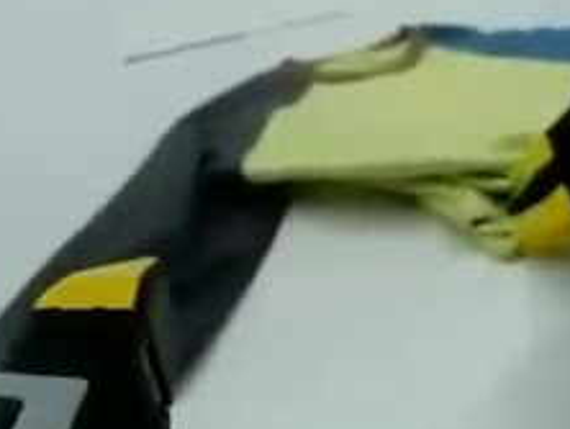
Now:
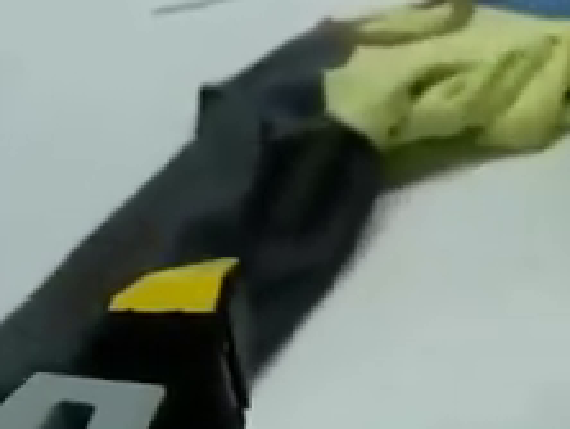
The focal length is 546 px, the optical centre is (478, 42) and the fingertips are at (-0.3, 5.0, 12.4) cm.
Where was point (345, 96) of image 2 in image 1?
[298, 130]
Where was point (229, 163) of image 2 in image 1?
[177, 189]
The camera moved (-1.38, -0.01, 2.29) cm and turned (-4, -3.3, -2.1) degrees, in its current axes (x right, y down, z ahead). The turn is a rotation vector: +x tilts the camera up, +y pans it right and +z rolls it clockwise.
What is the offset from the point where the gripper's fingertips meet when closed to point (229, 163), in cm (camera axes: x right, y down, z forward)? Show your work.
In image 1: (177, 189)
Lens distortion: too large to triangulate
Estimated depth ≈ 26.8 cm
Right of the camera ≈ -13.5 cm
Down from the camera ≈ 6.5 cm
From the fingertips = (right, down, depth) - fingertips = (-13.5, 6.5, 26.8) - (-0.3, 5.0, 12.4) = (-13.2, 1.5, 14.4) cm
Between the fingers? no
